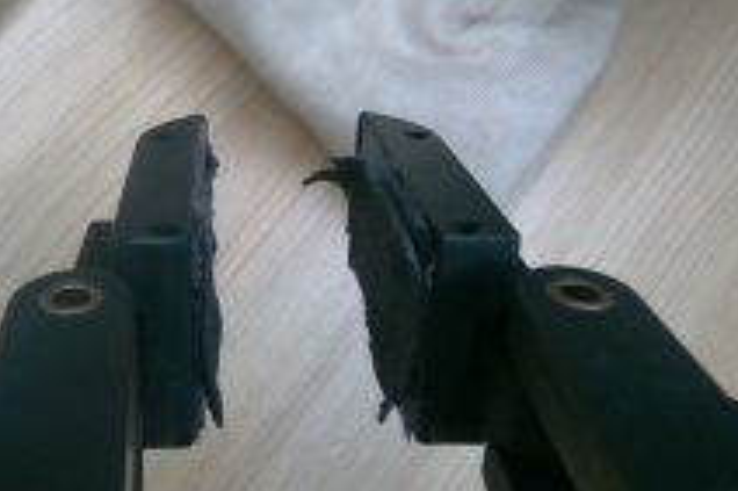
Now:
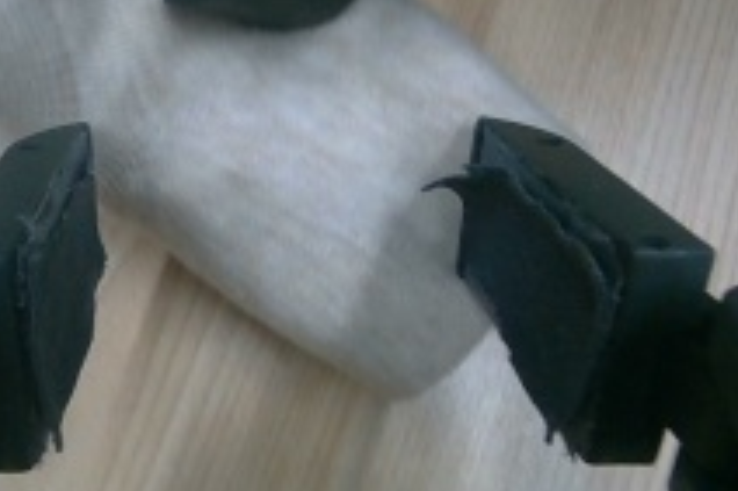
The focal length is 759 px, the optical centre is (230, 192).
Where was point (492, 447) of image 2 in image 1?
[578, 205]
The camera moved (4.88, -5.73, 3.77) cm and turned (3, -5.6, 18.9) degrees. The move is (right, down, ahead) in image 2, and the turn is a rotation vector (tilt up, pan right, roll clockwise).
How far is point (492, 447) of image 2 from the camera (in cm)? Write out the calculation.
Same point in image 1: (578, 205)
Lens distortion: small
Without the rotation = (578, 205) rotated by (-3, 5.6, -18.9) degrees = (661, 114)
Parallax in y = 114 - 447 = -333 px
Pixels from centre = 114 - 192 = -78 px
Depth = (focal length × move down - pixels from centre × move ahead) / parallax = (759 × (-5.73) - (-78) × 3.77) / (-333) = (-4349.07 - (-294.06)) / (-333) = -4055.01 / (-333) = 12.2 cm
